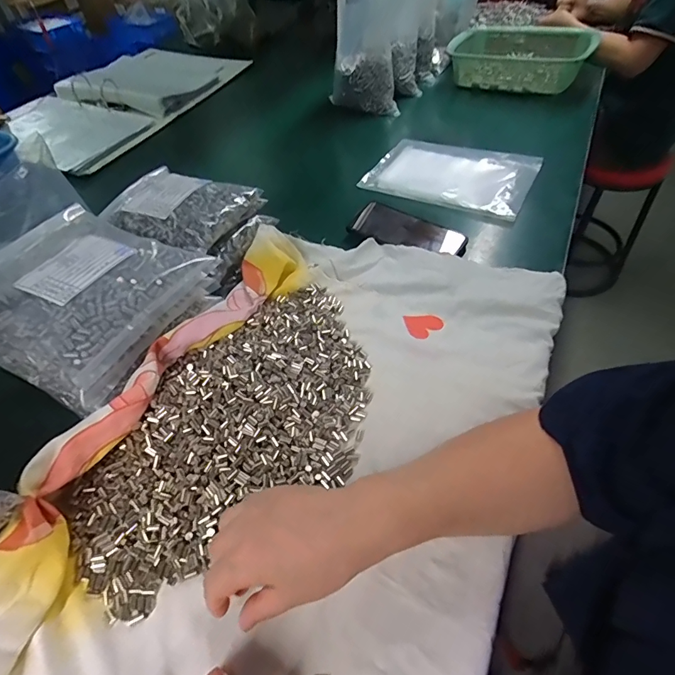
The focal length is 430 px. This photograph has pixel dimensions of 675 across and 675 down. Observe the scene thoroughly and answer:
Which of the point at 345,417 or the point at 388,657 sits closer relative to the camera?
the point at 388,657

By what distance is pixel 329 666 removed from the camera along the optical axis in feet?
0.992

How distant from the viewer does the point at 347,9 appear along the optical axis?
82.5cm

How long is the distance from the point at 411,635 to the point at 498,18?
1.699 m

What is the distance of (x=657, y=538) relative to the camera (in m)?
0.251

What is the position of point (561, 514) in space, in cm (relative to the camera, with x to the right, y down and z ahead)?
(16.3, 12.9, 31.1)

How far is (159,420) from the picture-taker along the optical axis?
0.401m

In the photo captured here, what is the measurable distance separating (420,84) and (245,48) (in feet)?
1.797

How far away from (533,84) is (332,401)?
2.890 feet

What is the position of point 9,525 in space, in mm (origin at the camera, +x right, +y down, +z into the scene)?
(-256, 147, 333)

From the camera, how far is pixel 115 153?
33.46 inches

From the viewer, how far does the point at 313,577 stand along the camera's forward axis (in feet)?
0.868

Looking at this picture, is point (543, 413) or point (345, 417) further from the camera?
point (345, 417)

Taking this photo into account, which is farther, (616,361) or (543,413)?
(616,361)

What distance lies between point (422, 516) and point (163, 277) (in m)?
0.336

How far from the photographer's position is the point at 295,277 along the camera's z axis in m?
0.562

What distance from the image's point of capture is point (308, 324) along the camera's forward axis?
496 mm

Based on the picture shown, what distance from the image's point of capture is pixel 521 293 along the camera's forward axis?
0.531m

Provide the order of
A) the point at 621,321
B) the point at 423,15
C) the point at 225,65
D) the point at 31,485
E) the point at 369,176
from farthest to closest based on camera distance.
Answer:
1. the point at 621,321
2. the point at 225,65
3. the point at 423,15
4. the point at 369,176
5. the point at 31,485

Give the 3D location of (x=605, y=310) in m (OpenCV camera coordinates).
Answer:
(0.944, -0.094, 1.497)

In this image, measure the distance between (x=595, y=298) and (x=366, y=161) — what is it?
39.86 inches

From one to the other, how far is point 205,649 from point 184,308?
31.9 centimetres

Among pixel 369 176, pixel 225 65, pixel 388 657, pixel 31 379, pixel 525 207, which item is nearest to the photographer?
pixel 388 657
